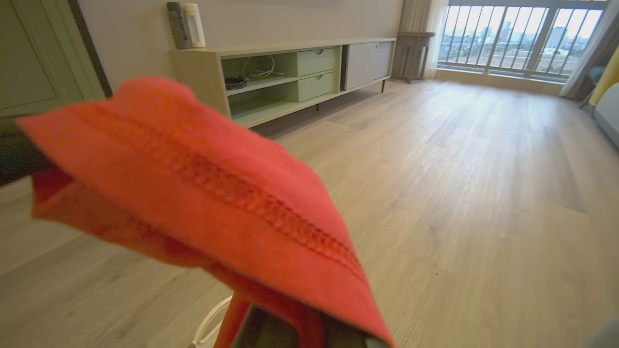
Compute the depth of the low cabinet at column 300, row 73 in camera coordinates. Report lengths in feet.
Roughly 4.9 ft.
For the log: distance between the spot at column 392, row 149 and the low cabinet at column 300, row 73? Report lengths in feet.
Roughly 2.4 ft.
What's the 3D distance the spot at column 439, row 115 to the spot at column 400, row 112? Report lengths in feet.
Roughly 1.0 ft.
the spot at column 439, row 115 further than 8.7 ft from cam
No.
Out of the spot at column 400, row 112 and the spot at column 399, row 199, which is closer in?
The spot at column 399, row 199.
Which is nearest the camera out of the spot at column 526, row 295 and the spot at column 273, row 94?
The spot at column 526, row 295.
